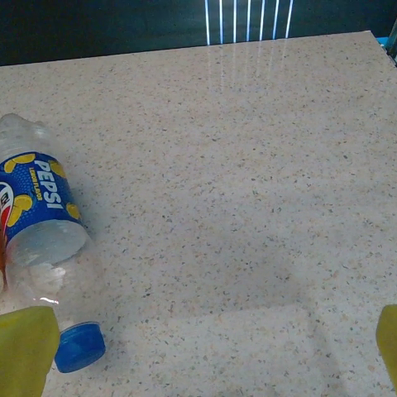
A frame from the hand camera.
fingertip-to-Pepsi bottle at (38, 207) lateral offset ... 129 millimetres left
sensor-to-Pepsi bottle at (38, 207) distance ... 237 millimetres
